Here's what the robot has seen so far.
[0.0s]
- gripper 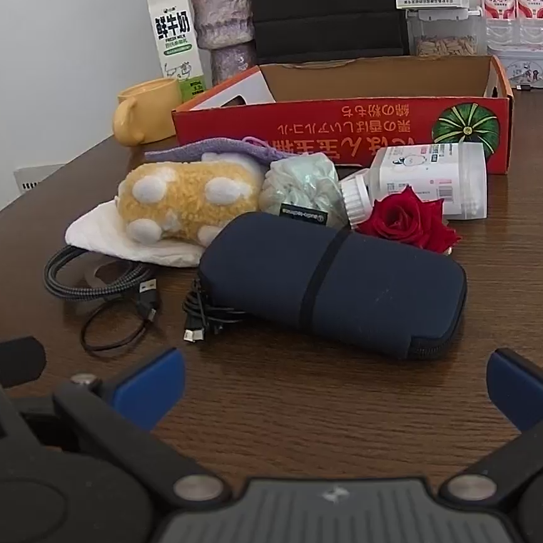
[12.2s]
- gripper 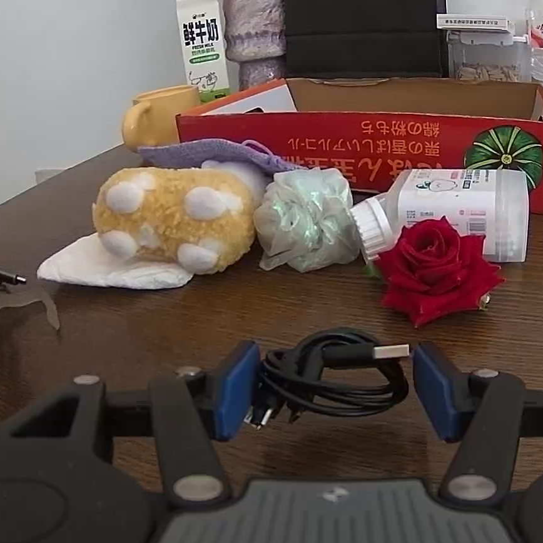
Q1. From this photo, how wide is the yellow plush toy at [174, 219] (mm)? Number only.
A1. 56

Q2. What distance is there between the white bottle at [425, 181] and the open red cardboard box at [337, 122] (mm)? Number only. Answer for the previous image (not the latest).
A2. 123

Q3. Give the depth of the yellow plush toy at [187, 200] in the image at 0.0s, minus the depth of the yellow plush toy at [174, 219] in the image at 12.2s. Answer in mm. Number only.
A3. 48

